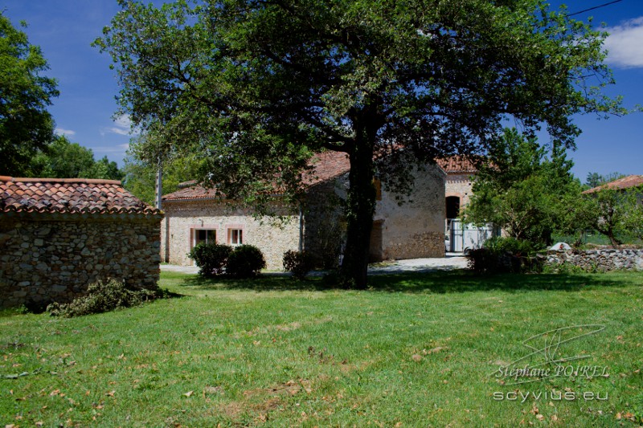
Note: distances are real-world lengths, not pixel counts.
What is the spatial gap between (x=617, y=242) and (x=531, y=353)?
606 inches

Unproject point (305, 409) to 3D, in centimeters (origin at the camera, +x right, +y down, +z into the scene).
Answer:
(-14, 178, 397)

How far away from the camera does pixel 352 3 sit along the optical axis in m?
10.5

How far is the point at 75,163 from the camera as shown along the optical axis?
170 ft

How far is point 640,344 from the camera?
17.7 feet

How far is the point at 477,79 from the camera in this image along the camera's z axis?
11.2 m

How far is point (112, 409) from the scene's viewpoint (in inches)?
157

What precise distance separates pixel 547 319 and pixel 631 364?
2.31 m

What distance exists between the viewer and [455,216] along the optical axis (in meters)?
31.7

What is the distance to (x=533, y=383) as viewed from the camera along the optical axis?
14.3ft

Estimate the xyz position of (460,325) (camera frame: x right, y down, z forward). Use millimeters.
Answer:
(2181, 1757, 6836)

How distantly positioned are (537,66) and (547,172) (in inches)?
681

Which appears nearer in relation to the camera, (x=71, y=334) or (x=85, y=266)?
(x=71, y=334)

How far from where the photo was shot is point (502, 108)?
12000 millimetres

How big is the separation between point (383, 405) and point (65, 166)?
56.5 meters

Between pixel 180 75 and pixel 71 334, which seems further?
pixel 180 75

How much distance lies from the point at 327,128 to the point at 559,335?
869 centimetres

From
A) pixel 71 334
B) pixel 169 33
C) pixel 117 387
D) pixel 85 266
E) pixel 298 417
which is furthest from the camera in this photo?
pixel 169 33

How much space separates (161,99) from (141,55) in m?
1.29

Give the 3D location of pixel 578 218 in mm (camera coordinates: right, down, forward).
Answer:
(10341, 194, 17500)

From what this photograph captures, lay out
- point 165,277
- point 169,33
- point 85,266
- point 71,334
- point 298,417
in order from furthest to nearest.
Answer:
1. point 165,277
2. point 169,33
3. point 85,266
4. point 71,334
5. point 298,417

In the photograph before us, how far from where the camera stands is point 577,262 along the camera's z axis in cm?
1590

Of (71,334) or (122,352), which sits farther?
(71,334)
